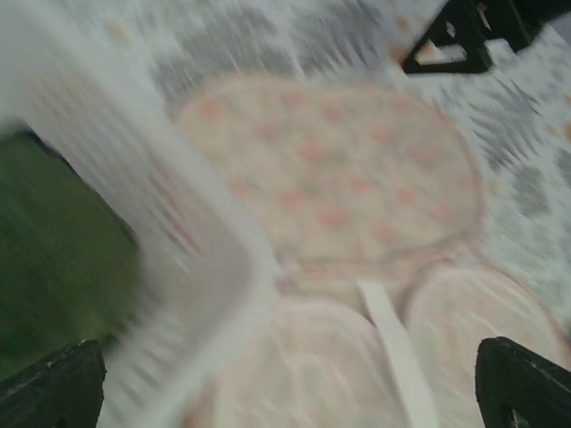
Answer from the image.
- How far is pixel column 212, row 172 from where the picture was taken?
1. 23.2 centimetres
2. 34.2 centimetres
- 1
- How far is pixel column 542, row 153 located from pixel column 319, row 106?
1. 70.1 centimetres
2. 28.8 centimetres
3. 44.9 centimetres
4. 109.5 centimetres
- 2
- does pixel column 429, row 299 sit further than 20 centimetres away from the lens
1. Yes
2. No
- 1
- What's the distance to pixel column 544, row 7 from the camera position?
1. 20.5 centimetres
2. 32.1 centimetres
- 2
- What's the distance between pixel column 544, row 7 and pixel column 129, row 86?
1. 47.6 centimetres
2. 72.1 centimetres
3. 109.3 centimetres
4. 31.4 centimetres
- 4
